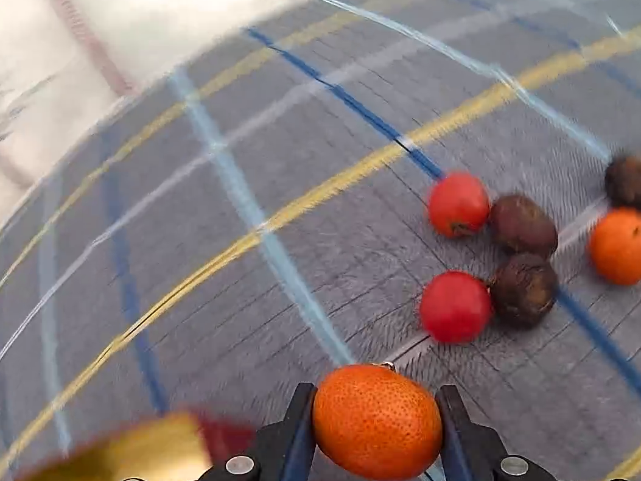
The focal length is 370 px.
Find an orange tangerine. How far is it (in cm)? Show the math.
Pixel: (377, 421)
Endpoints: (315, 430), (440, 416)
Apparent size = sqrt((440 - 315)**2 + (430 - 416)**2) = 126 px
Actual size ~ 3.4 cm
Distance = focal length * actual size / apparent size = 370 * 3.4 / 126 = 10.0 cm
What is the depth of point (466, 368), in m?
0.153
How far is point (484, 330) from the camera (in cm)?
15.8
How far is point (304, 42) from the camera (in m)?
0.288
